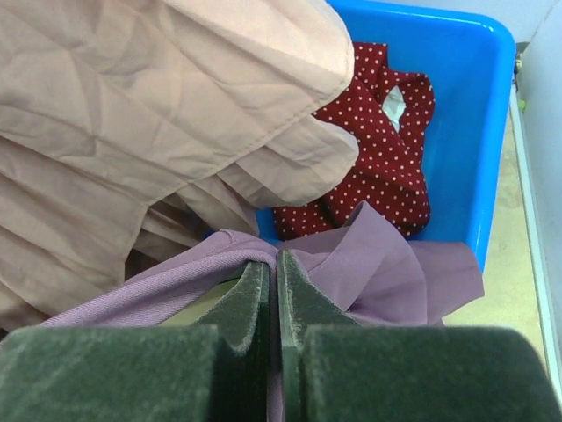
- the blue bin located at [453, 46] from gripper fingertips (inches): 15.7
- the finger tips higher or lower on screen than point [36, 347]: higher
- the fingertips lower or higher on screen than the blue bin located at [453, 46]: lower
